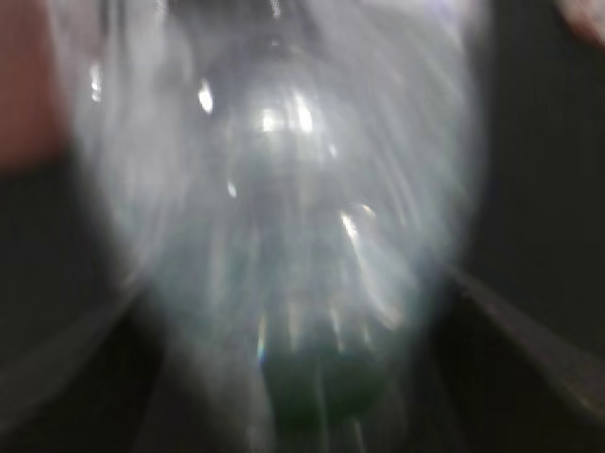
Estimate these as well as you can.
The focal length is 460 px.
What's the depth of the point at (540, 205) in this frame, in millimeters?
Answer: about 154 mm
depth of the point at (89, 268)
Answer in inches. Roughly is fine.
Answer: about 6 in
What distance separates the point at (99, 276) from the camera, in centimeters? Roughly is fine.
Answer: about 15 cm
